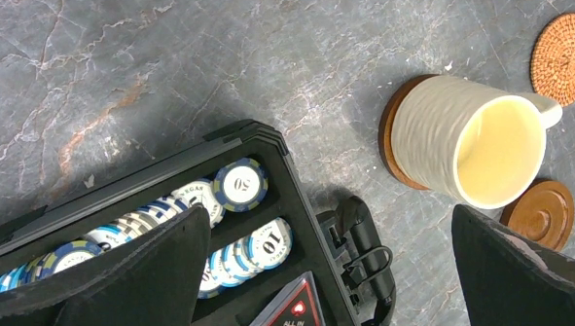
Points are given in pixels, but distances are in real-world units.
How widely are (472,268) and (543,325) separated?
4.2 centimetres

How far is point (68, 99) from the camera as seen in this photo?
0.297 meters

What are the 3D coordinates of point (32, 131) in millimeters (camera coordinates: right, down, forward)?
(-167, -21, 296)

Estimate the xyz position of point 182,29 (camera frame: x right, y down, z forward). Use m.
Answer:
(-0.074, -0.095, 0.307)

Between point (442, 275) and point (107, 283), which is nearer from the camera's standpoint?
point (107, 283)

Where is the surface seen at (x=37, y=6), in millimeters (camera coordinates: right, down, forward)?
(-155, -98, 279)

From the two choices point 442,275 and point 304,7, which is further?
point 442,275

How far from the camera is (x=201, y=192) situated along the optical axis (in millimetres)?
300

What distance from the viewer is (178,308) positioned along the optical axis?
0.122m

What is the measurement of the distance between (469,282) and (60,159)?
280 mm

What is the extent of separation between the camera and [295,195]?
307 millimetres

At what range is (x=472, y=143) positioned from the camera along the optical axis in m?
0.375

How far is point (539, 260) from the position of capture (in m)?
0.088

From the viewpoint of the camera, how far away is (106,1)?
0.289m

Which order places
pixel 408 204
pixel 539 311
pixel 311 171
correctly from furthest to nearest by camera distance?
pixel 408 204 > pixel 311 171 > pixel 539 311

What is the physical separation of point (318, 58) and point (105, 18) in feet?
0.506

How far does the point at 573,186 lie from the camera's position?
47.4 cm

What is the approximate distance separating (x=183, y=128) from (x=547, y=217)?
414mm

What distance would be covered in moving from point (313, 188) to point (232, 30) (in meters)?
0.146

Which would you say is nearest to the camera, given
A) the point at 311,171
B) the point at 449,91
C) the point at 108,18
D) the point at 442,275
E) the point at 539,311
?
the point at 539,311

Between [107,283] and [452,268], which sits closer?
[107,283]

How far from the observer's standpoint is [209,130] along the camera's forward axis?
1.080 ft

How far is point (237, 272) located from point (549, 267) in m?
0.257
